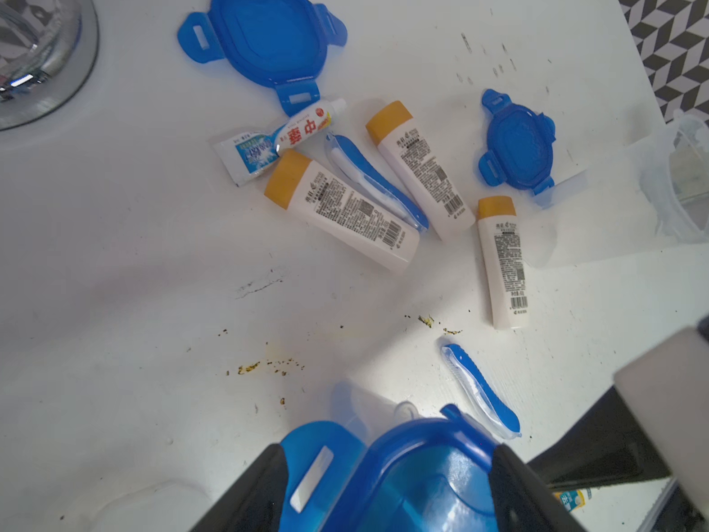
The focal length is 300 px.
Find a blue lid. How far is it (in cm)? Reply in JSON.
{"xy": [269, 31], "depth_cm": 23.7}
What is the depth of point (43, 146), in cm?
18.8
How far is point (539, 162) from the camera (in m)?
0.330
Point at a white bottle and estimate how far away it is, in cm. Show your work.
Location: (305, 189)
Edges: (274, 170), (415, 250)
Size in pixels = sqrt((415 - 274)**2 + (250 - 170)**2) = 162 px
Physical size ~ 12.2 cm
Distance from the camera = focal length * physical size / size in pixels = 300 * 12.2 / 162 = 22.6 cm
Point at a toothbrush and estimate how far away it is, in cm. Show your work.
Location: (503, 418)
Edges: (448, 344), (515, 437)
Size in pixels = sqrt((515 - 448)**2 + (437 - 344)**2) = 115 px
Physical size ~ 10.6 cm
Distance from the camera = focal length * physical size / size in pixels = 300 * 10.6 / 115 = 27.7 cm
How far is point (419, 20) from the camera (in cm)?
30.6
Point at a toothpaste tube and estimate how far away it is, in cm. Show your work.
Location: (248, 152)
Edges: (225, 165), (332, 121)
Size in pixels = sqrt((332 - 225)**2 + (165 - 121)**2) = 116 px
Physical size ~ 8.9 cm
Distance from the camera = focal length * physical size / size in pixels = 300 * 8.9 / 116 = 23.0 cm
